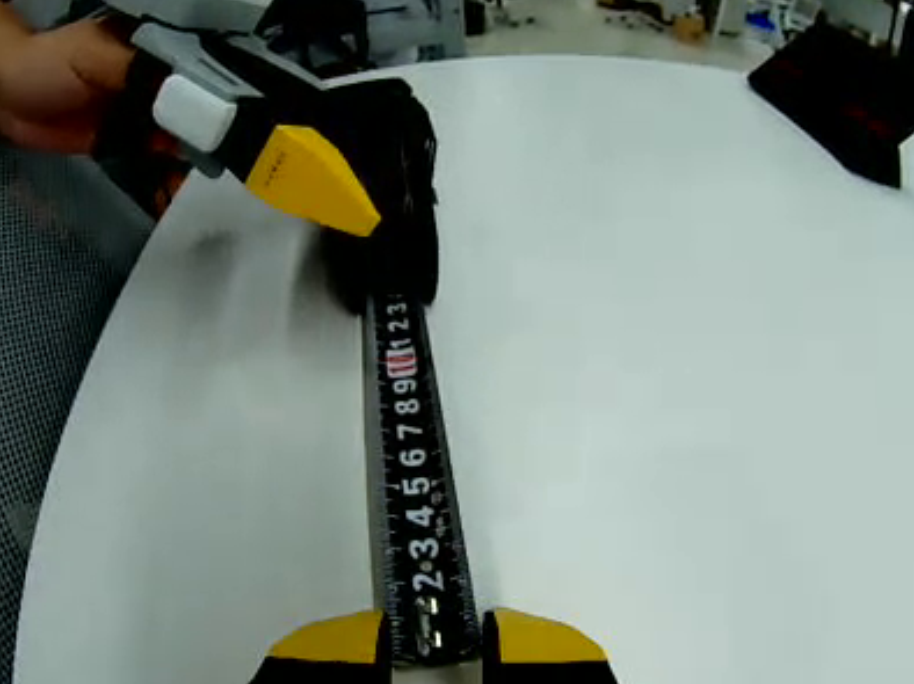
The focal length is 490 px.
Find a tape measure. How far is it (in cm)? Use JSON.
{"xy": [423, 578], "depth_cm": 11.3}
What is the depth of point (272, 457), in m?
0.168
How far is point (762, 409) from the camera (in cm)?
16.3
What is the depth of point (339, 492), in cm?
15.8
